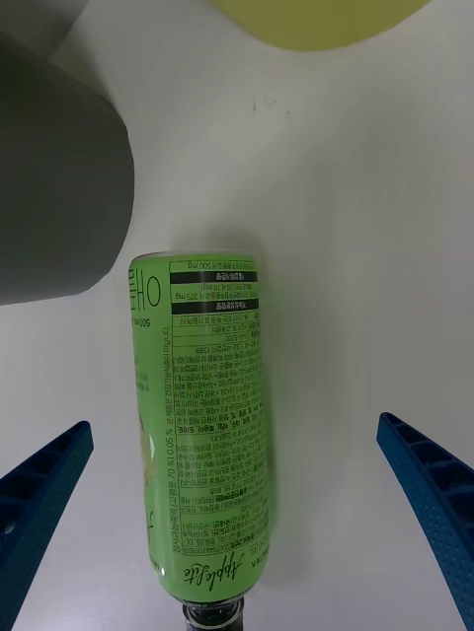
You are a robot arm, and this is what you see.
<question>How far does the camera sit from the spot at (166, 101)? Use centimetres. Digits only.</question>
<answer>23.9</answer>
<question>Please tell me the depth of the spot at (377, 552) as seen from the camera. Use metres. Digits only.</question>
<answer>0.189</answer>
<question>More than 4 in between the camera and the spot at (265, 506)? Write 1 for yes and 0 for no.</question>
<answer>1</answer>
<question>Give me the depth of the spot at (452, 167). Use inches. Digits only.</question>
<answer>6.3</answer>
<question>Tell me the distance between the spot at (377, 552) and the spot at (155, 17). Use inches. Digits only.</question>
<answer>13.0</answer>
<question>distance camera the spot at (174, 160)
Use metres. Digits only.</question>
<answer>0.238</answer>
